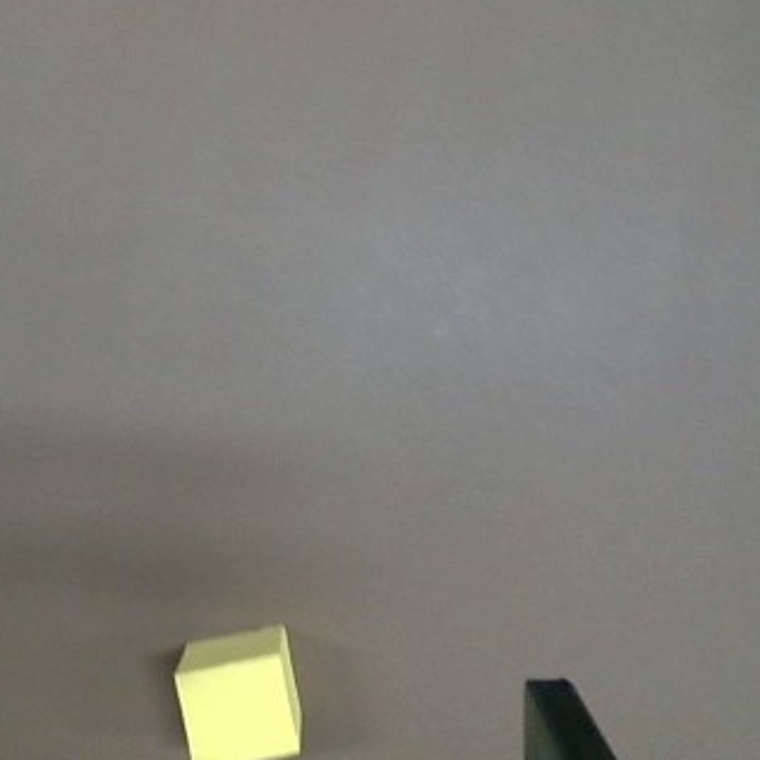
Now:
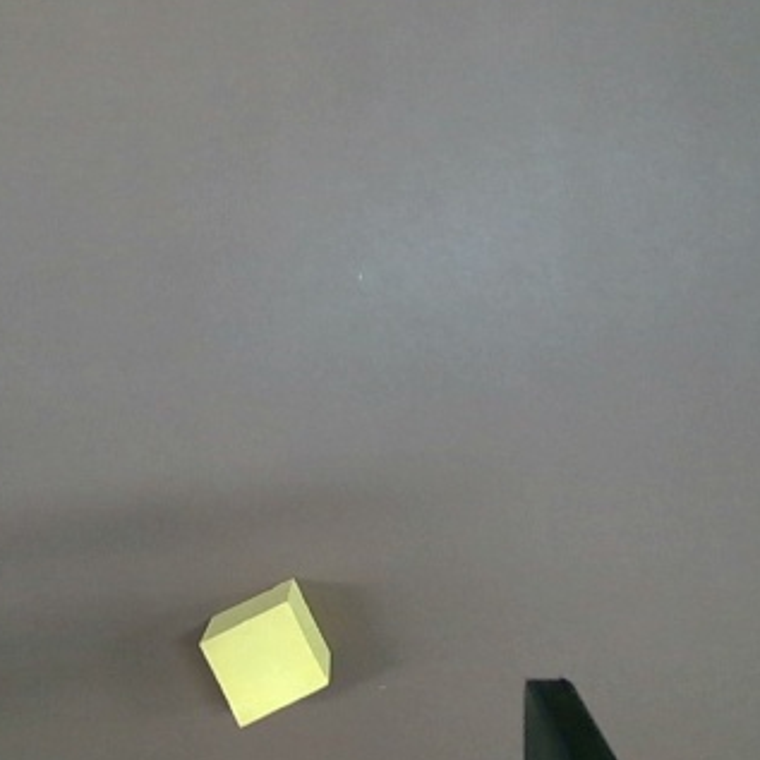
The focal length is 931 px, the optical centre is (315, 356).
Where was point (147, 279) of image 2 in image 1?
[215, 273]
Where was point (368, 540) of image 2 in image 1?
[372, 606]
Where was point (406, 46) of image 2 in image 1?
[548, 106]
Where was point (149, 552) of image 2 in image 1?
[140, 559]
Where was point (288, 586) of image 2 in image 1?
[277, 633]
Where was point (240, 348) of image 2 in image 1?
[294, 372]
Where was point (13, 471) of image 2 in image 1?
[18, 436]
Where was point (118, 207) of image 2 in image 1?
[205, 190]
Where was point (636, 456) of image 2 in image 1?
[669, 590]
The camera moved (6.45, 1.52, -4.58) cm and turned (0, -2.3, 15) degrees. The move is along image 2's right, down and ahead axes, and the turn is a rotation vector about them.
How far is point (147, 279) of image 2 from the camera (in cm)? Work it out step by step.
In image 1: (215, 273)
Lens distortion: small
With the camera's turn undone = (215, 273) rotated by (0, 2.3, -15) degrees = (234, 297)
Parallax in x = 234 - 147 = 87 px
Pixels from centre = 234 - 315 = -81 px
Depth = (focal length * move right - pixels from centre * move ahead) / parallax = (931 * 6.45 - (-81) * (-4.58)) / 87 = (6004.95 - 370.98) / 87 = 5633.97 / 87 = 64.8 cm
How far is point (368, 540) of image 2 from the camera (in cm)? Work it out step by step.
In image 1: (372, 606)
Lens distortion: small
With the camera's turn undone = (372, 606) rotated by (0, 2.3, -15) degrees = (472, 579)
Parallax in x = 472 - 368 = 104 px
Pixels from centre = 472 - 315 = 157 px
Depth = (focal length * move right - pixels from centre * move ahead) / parallax = (931 * 6.45 - 157 * (-4.58)) / 104 = (6004.95 - (-719.06)) / 104 = 6724.01 / 104 = 64.7 cm
